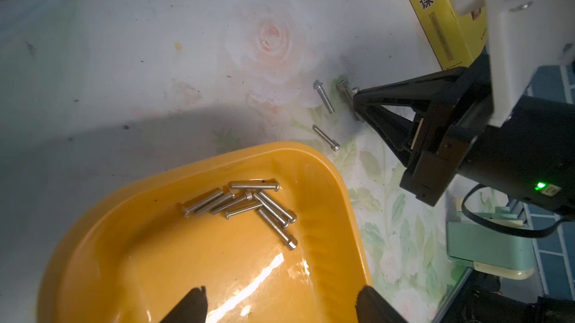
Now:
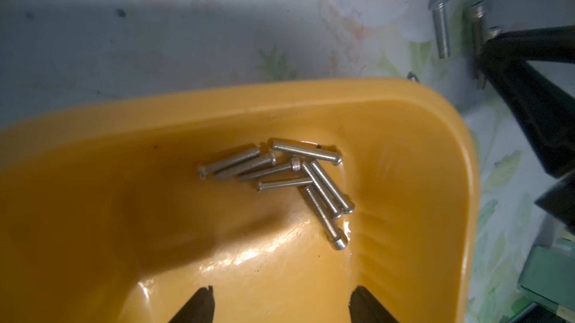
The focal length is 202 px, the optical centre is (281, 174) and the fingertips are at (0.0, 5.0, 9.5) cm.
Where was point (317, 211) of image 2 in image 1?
[270, 225]
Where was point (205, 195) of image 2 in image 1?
[189, 228]
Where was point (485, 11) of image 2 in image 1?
[347, 84]
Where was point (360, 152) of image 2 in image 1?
[289, 178]
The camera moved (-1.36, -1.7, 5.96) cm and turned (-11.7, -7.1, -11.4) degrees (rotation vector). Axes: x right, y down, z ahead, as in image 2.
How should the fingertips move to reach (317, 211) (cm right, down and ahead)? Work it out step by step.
In image 1: (270, 225)
Lens distortion: small
Corrected for the turn = (270, 225) rotated by (11.7, 7.1, 11.4) degrees = (289, 182)
Shift in y = 182 − 211 = -29 px
Pixels from centre = 182 − 174 = 8 px
Depth = (focal length × move down − pixels from centre × move ahead) / shift = (202 × (-1.7) − 8 × 5.96) / (-29) = (-343.4 − 47.68) / (-29) = -391.08 / (-29) = 13.5 cm
Right of the camera ≈ 2.4 cm
Down from the camera ≈ 2.3 cm
Offset = (right, down, depth) − fingertips = (2.4, 2.3, 13.5) − (0.0, 5.0, 9.5) = (2.4, -2.7, 4.0) cm
Between the fingers? no
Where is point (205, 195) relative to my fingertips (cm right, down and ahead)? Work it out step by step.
In image 1: (189, 228)
Lens distortion: small, but non-square pixels can throw off triangulation
Estimated depth ≈ 10.8 cm
Right of the camera = (x − centre x) × depth / focal length = (205 − 281) × 10.8 / 202 = -4.1 cm
Down from the camera = (y − centre y) × depth / focal length = (195 − 174) × 10.8 / 202 = 1.1 cm
Offset = (right, down, depth) − fingertips = (-4.1, 1.1, 10.8) − (0.0, 5.0, 9.5) = (-4.1, -3.9, 1.3) cm
Between the fingers? no
